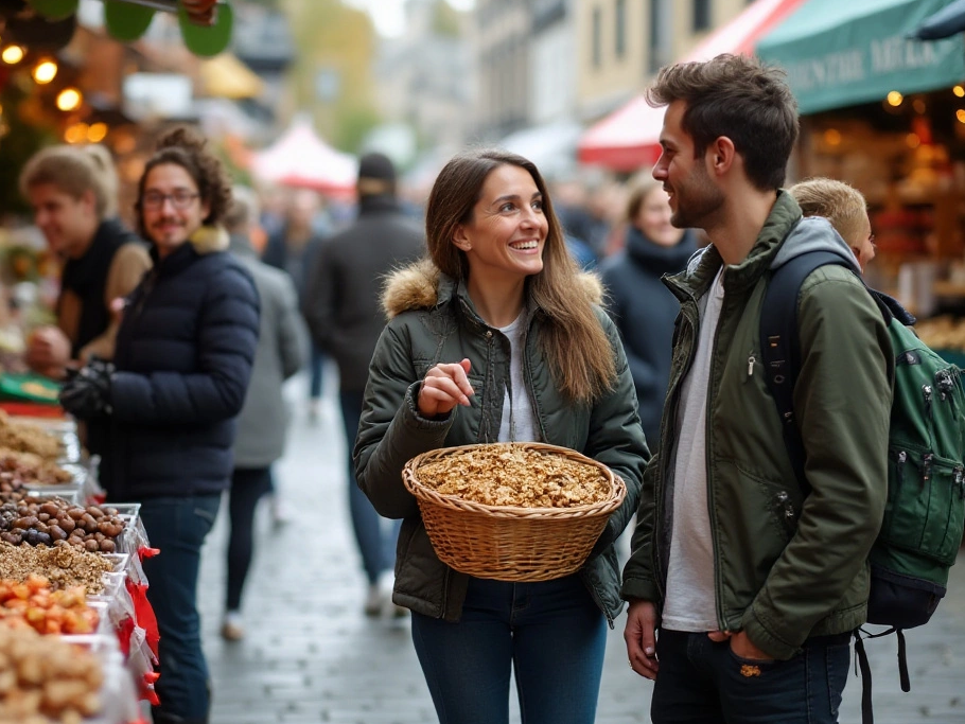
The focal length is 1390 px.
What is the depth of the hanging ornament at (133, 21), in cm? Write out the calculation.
Endpoints: (104, 12), (156, 12)
Real size ≈ 21.4 cm
Size in the image = 156 − 104 = 52 px
Distance from the camera = focal length × real size / size in the image = 1390 × 21.4 / 52 = 572.0 cm
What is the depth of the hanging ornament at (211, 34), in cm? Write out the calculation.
Endpoints: (179, 26), (233, 26)
Real size ≈ 23.1 cm
Size in the image = 233 − 179 = 54 px
Distance from the camera = focal length × real size / size in the image = 1390 × 23.1 / 54 = 594.6 cm
